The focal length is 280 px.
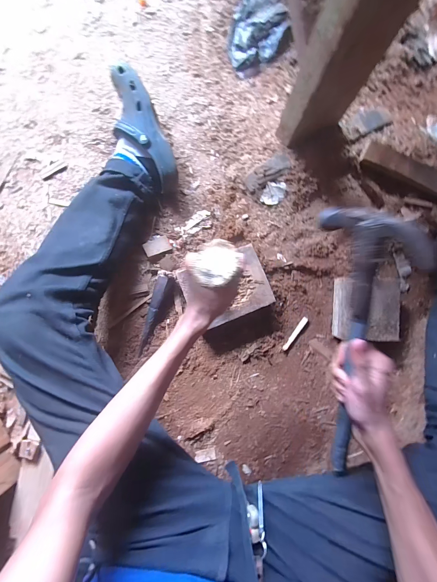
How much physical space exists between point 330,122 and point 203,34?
42.8 cm

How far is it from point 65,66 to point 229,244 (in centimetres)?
74.2

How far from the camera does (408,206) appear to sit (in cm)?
66.8

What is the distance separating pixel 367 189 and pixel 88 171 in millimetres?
671

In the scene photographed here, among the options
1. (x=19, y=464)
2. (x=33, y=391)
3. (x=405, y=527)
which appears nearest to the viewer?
(x=405, y=527)

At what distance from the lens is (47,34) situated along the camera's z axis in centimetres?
70.6

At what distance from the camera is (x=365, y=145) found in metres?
0.652

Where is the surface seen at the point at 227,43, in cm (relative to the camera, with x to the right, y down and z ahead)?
(2.2, -63.8, 72.2)

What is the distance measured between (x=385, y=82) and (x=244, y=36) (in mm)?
391

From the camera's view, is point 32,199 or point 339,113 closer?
point 339,113

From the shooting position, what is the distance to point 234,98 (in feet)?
2.296

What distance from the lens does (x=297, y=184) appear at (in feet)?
2.097

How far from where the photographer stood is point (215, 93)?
2.322 feet

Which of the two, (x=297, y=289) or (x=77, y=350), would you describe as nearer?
(x=77, y=350)

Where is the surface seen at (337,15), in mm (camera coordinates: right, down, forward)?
(161, -373, 379)

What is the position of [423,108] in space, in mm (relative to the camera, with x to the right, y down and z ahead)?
(543, -483, 741)

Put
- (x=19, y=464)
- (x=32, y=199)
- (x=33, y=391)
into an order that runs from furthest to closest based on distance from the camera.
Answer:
(x=32, y=199) → (x=19, y=464) → (x=33, y=391)

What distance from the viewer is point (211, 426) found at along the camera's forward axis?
603 millimetres

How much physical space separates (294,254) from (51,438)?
56.8cm

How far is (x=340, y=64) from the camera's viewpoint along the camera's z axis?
1.439 ft

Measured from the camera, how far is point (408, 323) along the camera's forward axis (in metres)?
0.640

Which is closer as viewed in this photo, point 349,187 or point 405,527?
point 405,527

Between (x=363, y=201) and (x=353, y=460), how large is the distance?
0.555 metres
